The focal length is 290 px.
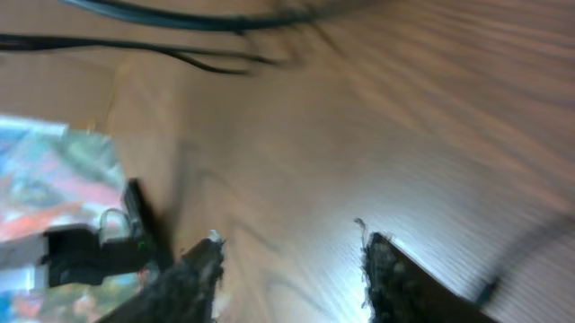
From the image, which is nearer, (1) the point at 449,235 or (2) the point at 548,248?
(2) the point at 548,248

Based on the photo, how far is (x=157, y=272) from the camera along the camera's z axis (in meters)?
0.48

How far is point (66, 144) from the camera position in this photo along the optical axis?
897mm

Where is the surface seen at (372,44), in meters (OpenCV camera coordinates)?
(0.080, -0.105, 0.264)

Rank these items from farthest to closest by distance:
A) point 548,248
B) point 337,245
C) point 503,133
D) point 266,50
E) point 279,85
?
point 266,50
point 279,85
point 337,245
point 503,133
point 548,248

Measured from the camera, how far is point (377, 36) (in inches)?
10.29

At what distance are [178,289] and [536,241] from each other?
0.20m

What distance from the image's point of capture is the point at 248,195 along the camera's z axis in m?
0.37

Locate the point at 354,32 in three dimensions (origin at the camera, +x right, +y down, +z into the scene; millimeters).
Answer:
(67, -123, 280)

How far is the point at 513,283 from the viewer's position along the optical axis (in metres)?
0.18

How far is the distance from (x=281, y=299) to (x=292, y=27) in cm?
30.8

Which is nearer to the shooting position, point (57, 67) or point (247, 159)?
point (247, 159)

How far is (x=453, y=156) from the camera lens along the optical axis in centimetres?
20.7

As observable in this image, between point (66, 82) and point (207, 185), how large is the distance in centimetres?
65.6

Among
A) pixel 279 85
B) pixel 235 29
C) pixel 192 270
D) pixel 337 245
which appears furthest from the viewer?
pixel 235 29

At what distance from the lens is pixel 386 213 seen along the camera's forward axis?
0.783 ft

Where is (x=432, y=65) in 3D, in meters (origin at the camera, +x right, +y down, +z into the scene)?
(0.114, -0.073, 0.224)

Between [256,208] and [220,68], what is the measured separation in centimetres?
23.2

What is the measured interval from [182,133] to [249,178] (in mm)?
216

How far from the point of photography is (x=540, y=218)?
17.1 cm

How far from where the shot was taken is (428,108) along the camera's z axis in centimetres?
22.4

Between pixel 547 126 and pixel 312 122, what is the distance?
18.6cm

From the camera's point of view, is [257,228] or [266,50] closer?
[257,228]
